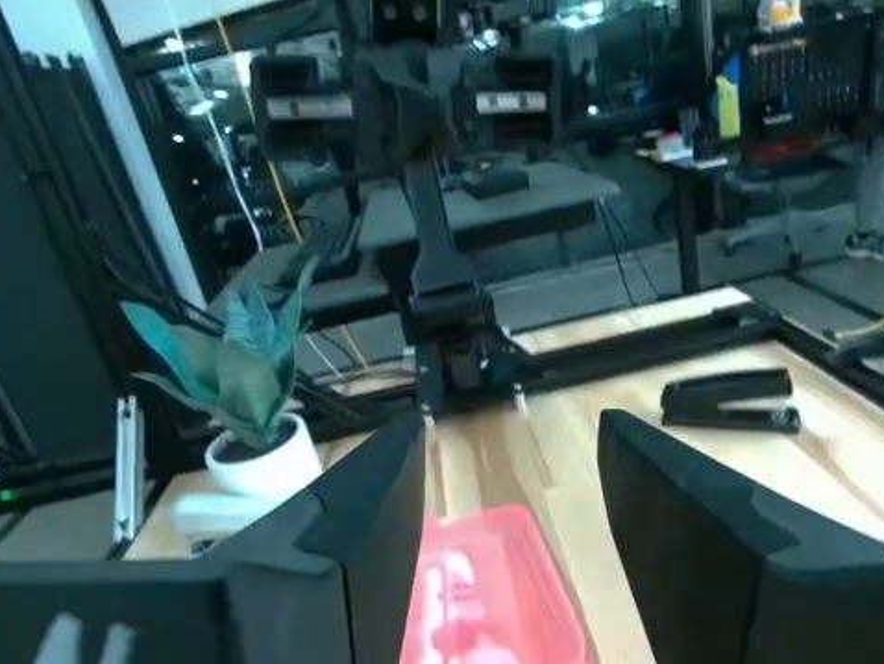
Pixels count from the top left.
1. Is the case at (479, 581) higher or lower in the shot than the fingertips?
lower
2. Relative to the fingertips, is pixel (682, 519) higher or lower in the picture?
lower
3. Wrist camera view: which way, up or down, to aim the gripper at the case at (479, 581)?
down
